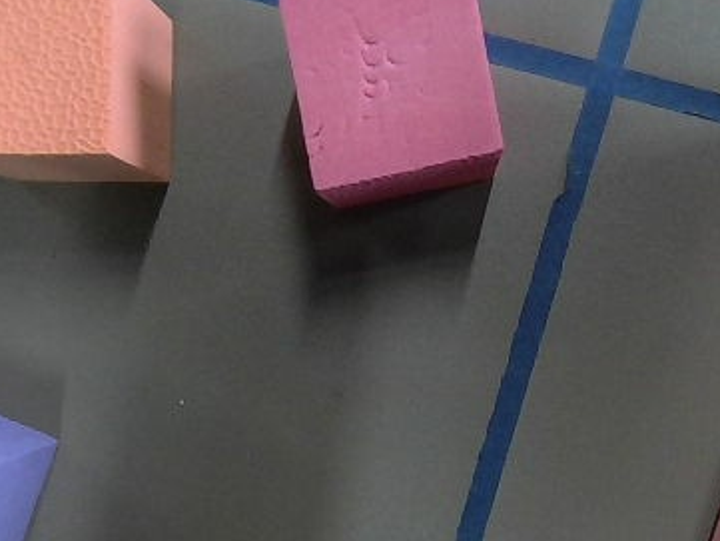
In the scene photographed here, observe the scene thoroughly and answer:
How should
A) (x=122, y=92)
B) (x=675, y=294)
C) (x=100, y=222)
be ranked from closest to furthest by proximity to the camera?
(x=122, y=92) < (x=675, y=294) < (x=100, y=222)

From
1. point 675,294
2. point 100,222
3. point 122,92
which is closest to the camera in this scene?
point 122,92

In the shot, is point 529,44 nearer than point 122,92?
No

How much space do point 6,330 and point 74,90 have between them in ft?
0.360

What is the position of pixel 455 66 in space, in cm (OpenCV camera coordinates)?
(2.9, -6.1, 28.6)

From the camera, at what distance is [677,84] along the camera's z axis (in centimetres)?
33.4

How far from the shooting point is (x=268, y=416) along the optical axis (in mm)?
345

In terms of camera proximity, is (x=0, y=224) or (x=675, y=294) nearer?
(x=675, y=294)

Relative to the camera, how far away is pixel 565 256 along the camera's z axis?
1.102 ft

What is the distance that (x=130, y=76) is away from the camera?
31.1cm

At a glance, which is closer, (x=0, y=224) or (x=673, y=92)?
(x=673, y=92)

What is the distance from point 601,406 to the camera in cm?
33.3

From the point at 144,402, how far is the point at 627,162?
0.200m

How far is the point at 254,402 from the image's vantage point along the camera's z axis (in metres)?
0.345

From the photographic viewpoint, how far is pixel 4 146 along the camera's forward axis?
29.6cm

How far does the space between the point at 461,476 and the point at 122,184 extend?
168 millimetres

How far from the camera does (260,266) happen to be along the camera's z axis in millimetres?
347

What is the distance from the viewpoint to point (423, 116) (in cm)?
28.6

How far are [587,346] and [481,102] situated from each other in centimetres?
10.3

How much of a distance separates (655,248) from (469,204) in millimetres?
69

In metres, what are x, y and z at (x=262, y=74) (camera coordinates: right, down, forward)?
(-0.036, -0.072, 0.349)

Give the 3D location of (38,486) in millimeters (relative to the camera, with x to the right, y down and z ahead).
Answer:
(-122, 82, 348)

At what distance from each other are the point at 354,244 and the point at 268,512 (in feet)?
0.347
